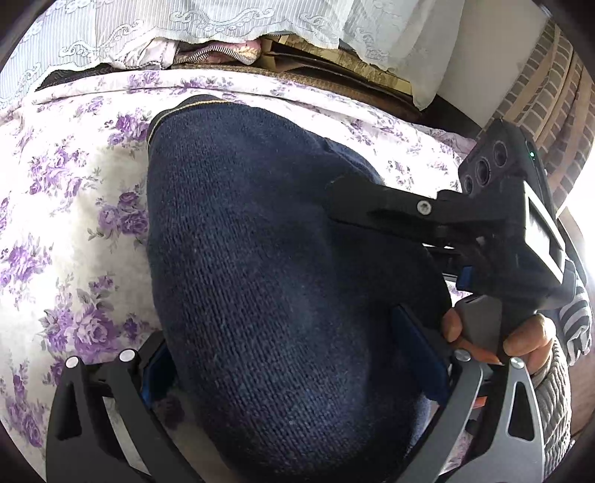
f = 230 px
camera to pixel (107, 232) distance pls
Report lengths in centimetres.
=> 11.0 centimetres
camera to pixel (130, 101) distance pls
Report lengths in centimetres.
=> 15.5 centimetres
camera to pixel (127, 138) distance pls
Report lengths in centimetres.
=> 14.6 centimetres
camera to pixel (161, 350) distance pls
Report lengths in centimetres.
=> 7.2 centimetres
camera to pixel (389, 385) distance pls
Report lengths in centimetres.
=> 8.4 centimetres
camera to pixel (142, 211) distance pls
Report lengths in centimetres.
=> 12.6 centimetres
